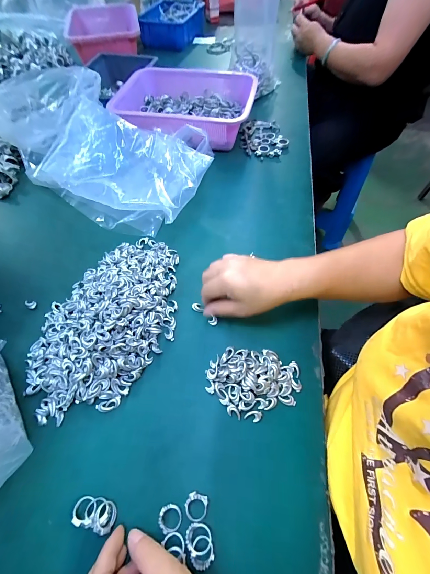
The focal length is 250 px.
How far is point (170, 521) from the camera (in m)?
0.239
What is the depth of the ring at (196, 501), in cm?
24.8
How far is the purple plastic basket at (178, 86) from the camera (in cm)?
56.5
